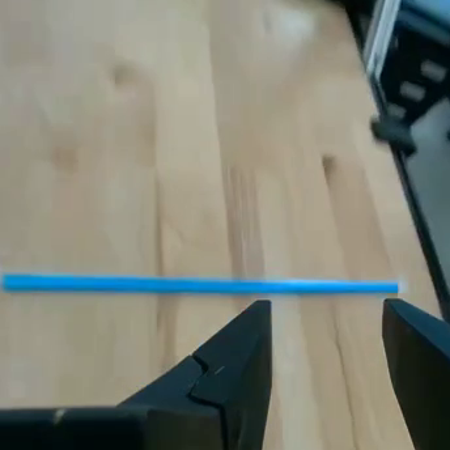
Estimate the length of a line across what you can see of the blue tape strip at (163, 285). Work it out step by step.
Actual span ~ 26.1 cm
Edges: (1, 283), (399, 288)
Apparent span = sqrt((399 - 1)**2 + (288 - 283)**2) = 398 px
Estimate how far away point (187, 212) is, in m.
0.28
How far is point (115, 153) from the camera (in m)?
0.27
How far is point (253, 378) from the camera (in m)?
0.08
